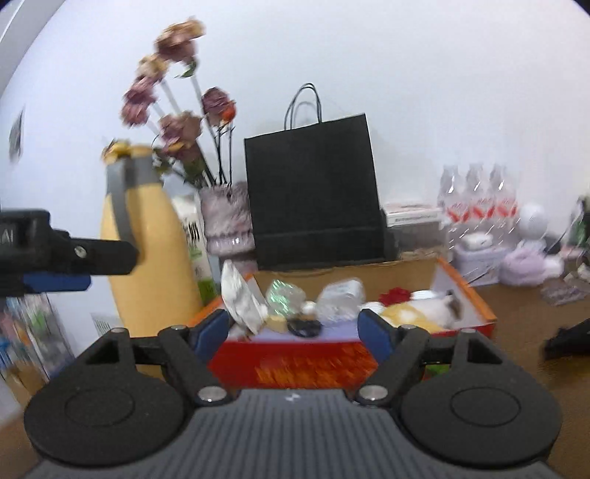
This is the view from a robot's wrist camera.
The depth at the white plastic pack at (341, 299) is 37.8 cm.
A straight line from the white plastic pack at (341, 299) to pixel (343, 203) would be 18.0 cm long.
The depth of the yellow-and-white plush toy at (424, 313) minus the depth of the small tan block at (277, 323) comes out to -10.5 cm.
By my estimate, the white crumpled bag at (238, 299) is 38.9 cm from the camera.
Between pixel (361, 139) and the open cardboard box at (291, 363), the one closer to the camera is the open cardboard box at (291, 363).
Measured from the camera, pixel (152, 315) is 32.9 cm away.
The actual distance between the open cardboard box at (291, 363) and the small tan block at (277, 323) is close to 14.2 cm.
